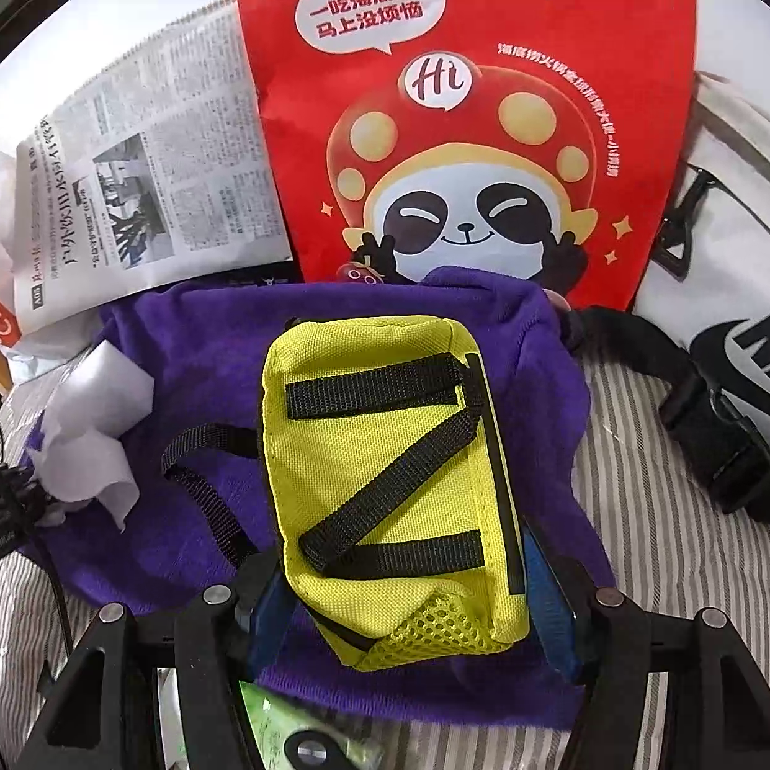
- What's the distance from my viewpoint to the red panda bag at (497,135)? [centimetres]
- 14.7 cm
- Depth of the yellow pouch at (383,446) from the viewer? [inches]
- 4.2 in
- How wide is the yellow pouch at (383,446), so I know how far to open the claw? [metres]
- 0.064 m
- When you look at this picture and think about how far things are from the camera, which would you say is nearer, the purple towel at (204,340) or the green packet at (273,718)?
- The green packet
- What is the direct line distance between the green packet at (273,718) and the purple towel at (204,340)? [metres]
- 0.242 m
